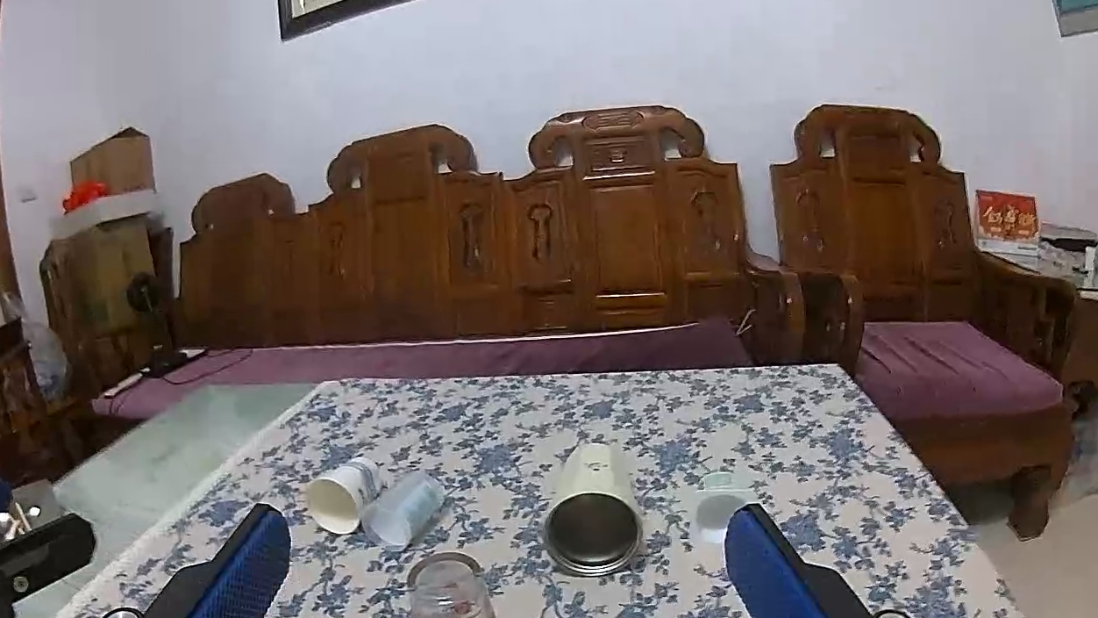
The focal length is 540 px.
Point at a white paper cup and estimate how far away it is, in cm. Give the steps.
Pixel: (342, 492)
Opposite edges: (333, 470), (359, 520)
Size in the image = sqrt((359 - 333)^2 + (520 - 470)^2) = 56 px
Real size ≈ 6.2 cm
Depth = focal length * real size / size in the image = 540 * 6.2 / 56 = 59.8 cm
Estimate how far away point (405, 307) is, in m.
1.717
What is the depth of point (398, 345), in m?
1.634
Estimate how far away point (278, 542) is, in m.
0.106
